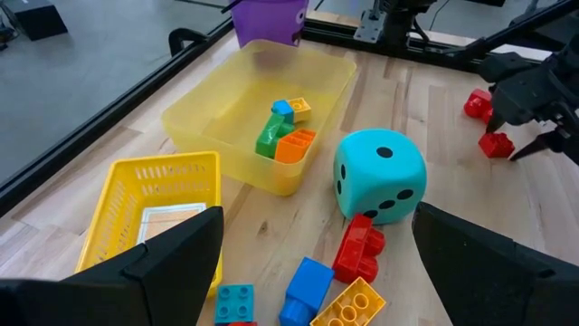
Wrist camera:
<question>what's the x/y/z offset of the teal die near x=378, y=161 from the fingertips in m? camera axes: x right, y down, z forward</question>
<answer>(0.077, -0.024, 0.185)</answer>
